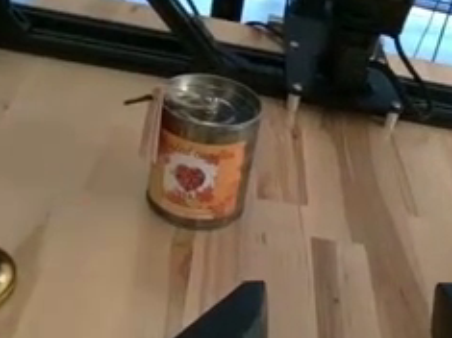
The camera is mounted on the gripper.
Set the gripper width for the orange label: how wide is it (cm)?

Maybe 6.5 centimeters.

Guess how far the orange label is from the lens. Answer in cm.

43.6 centimeters from the camera.

